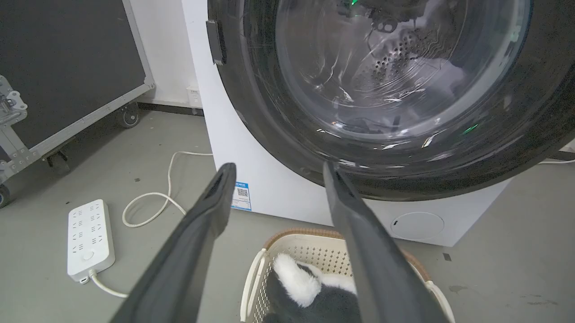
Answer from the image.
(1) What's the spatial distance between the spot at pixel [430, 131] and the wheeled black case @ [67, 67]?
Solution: 104.0 centimeters.
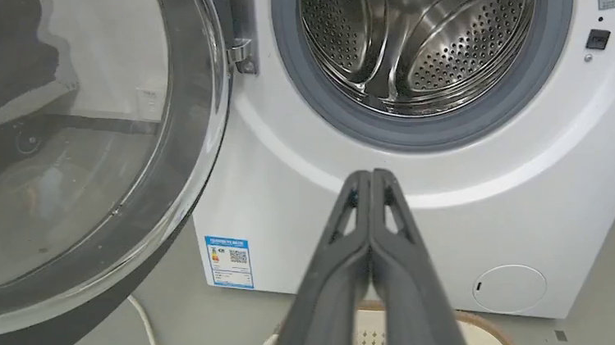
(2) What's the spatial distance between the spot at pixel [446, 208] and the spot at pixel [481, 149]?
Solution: 9.5 centimeters.
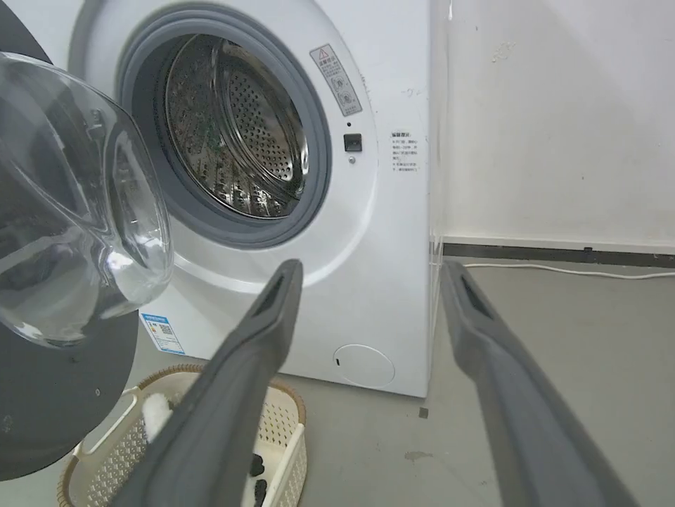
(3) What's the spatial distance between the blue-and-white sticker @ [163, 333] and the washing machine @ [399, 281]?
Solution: 54.4 centimeters.
